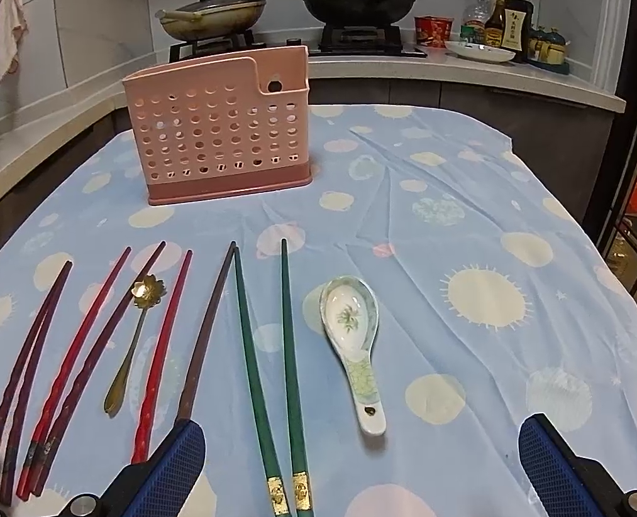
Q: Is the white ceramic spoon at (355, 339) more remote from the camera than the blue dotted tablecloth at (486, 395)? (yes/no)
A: yes
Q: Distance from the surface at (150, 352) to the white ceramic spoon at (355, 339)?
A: 5.5 in
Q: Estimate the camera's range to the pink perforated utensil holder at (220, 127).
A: 14.5 in
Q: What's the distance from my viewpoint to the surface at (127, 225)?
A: 14.9 in
